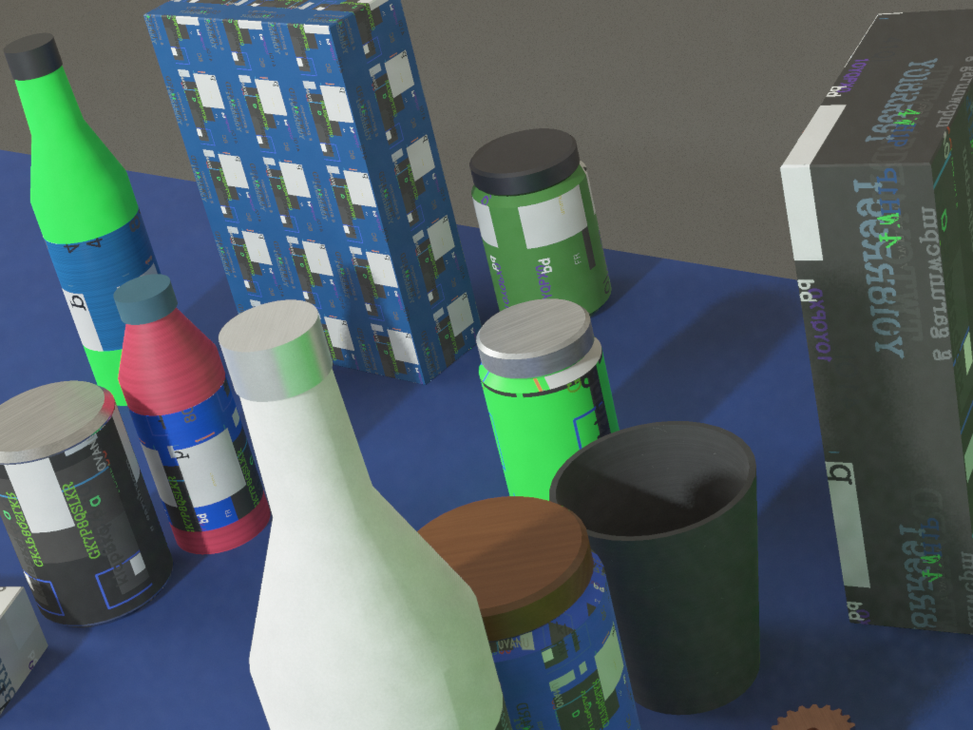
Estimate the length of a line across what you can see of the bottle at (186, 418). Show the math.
Real span ≈ 15.5 cm
Edges: (137, 277), (231, 548)
Apparent span = sqrt((231 - 137)^2 + (548 - 277)^2) = 287 px
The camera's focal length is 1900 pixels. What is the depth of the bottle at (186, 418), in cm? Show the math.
Distance from the camera = focal length * real span / apparent span = 1900 * 15.5 / 287 = 102.6 cm
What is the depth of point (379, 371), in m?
1.148
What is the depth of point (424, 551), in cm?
59.4
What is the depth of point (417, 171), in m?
1.091
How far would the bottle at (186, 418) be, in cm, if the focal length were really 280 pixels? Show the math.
Distance from the camera = focal length * real span / apparent span = 280 * 15.5 / 287 = 15.1 cm
